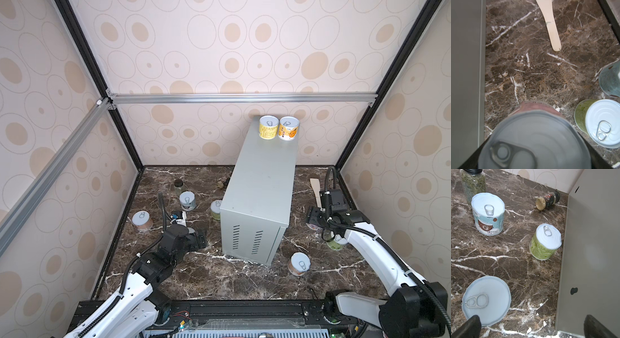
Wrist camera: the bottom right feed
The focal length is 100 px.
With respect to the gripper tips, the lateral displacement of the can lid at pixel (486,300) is 7.3 centimeters left.
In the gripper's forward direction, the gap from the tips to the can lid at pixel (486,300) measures 6.7 centimeters.
